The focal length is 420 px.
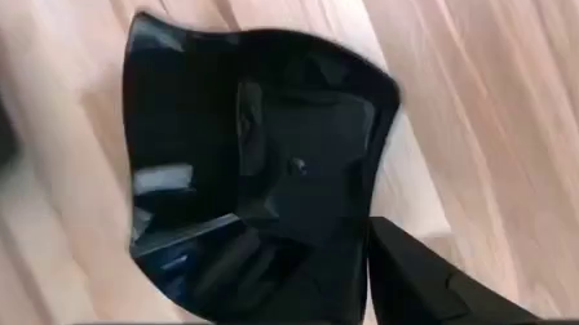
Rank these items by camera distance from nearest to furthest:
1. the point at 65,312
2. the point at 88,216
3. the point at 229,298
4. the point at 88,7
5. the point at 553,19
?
the point at 553,19, the point at 229,298, the point at 88,7, the point at 88,216, the point at 65,312

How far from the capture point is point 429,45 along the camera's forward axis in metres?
0.12

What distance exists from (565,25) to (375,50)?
5.4 cm

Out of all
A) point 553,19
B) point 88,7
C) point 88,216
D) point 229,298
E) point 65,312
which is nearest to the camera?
point 553,19

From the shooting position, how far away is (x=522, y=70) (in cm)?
11.5

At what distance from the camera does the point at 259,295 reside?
0.15 metres

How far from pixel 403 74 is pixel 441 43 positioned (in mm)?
15

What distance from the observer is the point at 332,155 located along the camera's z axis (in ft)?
0.46

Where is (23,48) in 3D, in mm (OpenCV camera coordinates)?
(-121, -53, 203)

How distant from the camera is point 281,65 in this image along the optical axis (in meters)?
0.14

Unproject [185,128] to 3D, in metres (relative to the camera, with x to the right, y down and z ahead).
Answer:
(-0.037, -0.012, 0.157)

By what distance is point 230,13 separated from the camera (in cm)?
15.3

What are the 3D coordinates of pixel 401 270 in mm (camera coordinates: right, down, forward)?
(20, 19, 73)

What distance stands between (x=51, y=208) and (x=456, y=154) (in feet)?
0.65

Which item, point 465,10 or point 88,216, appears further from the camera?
point 88,216

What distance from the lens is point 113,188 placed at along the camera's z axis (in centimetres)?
19.9

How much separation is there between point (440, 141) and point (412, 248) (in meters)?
0.06

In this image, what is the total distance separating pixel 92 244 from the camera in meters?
0.21

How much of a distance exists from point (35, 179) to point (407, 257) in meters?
0.21

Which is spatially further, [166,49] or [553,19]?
[166,49]

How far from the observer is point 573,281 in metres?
0.12

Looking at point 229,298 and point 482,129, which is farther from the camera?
point 229,298

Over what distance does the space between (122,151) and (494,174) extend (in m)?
0.15
